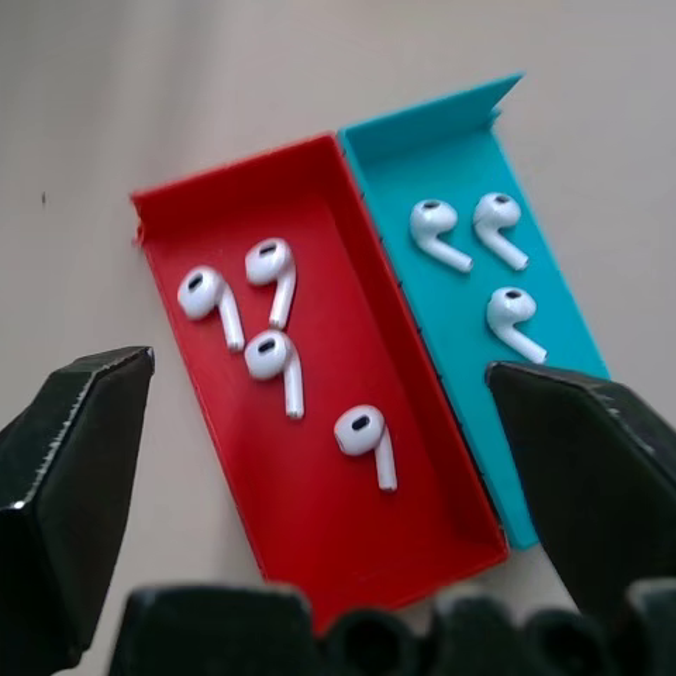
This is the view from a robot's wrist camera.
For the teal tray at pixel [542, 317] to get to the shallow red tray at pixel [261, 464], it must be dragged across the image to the left.
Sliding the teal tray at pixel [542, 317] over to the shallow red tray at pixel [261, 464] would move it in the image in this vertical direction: down.
